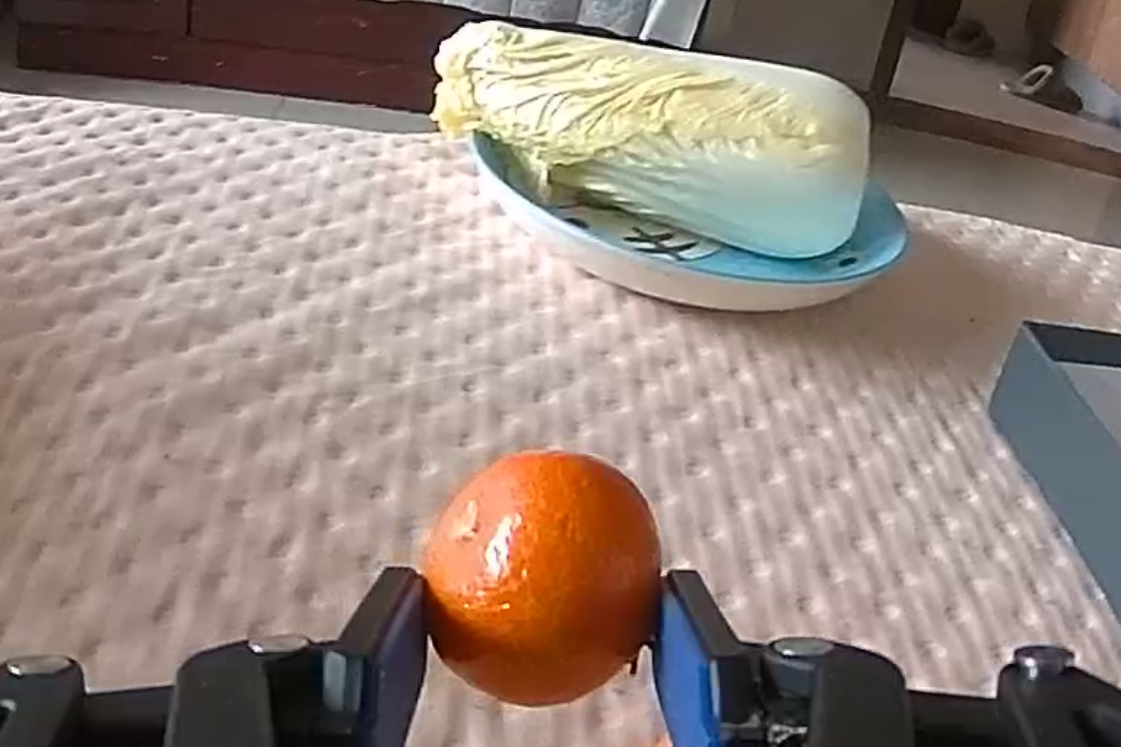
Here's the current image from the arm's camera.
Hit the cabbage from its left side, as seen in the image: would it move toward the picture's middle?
no
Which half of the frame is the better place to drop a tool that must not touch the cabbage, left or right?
left
